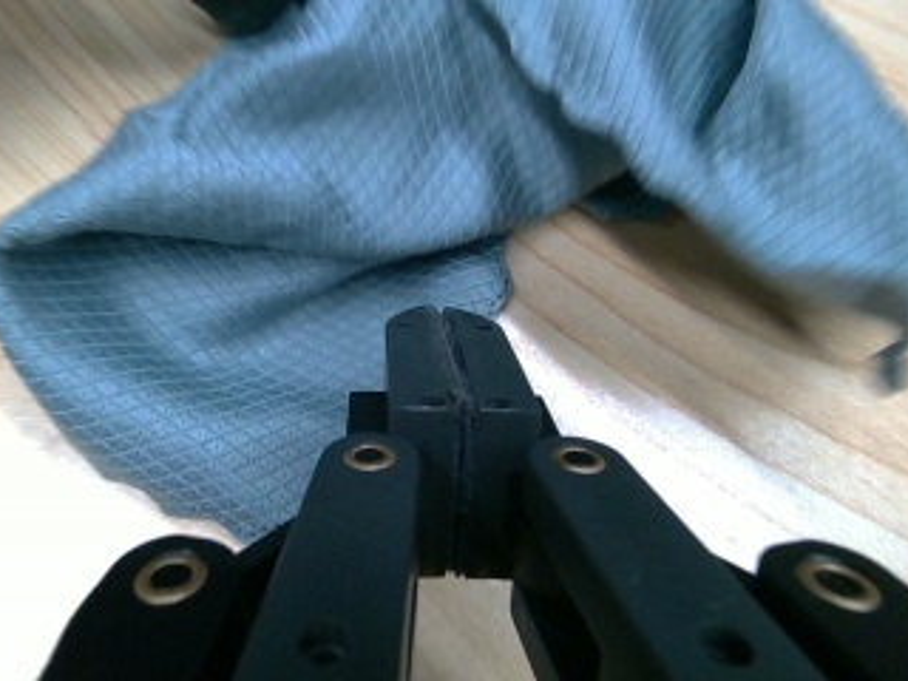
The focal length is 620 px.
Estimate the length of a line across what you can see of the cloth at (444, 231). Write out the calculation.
True span ≈ 14.2 cm
Edge pixels: (0, 337), (905, 122)
Span in pixels = √((905 − 0)² + (337 − 122)²) = 930 px
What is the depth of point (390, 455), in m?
0.071
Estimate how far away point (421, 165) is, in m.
0.119
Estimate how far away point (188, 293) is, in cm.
10.1
